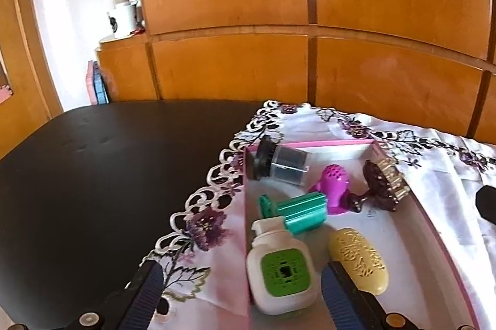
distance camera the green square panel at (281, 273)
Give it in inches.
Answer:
7.9in
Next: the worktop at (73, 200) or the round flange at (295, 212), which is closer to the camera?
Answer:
the round flange
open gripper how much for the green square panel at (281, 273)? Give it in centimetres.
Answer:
3.5cm
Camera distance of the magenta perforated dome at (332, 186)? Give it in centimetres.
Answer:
28.7cm
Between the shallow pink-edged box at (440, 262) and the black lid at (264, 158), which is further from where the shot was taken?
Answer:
the black lid
